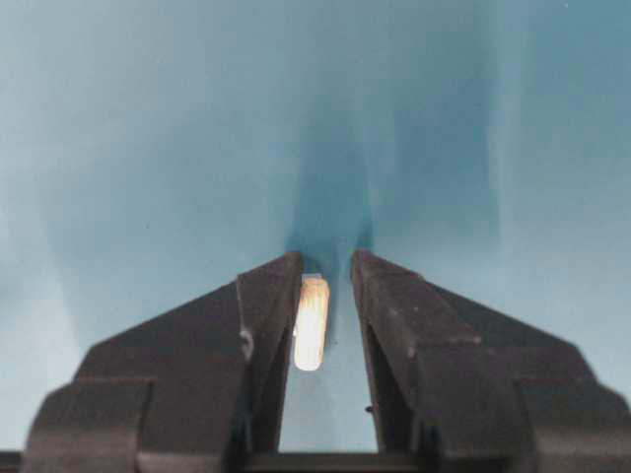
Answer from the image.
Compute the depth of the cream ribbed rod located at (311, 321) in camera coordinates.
about 0.171 meters
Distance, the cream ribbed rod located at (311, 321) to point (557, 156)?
about 0.075 meters
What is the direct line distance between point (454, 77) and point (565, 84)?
about 0.026 meters
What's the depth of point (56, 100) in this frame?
about 0.153 meters
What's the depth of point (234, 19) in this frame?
about 0.146 meters
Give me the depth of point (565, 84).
about 0.151 meters
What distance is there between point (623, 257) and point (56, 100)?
about 0.146 meters
